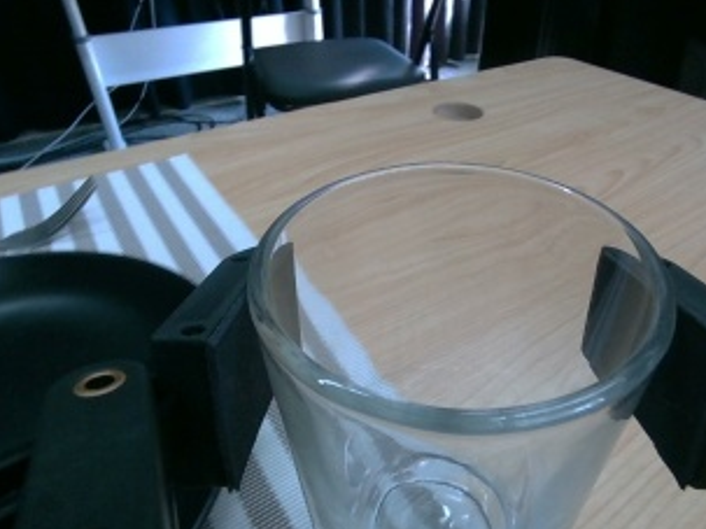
Please tell me the depth of the spot at pixel (469, 8) as seen from the camera.
A: 2.35 m
B: 1.14 m
A
Has the spot at pixel (679, 346) got more than 0.04 m of space between it and the camera?
A: Yes
B: No
A
Report the depth value at the spot at pixel (236, 113).
A: 0.26 m
B: 1.98 m
C: 1.00 m
D: 0.51 m
B
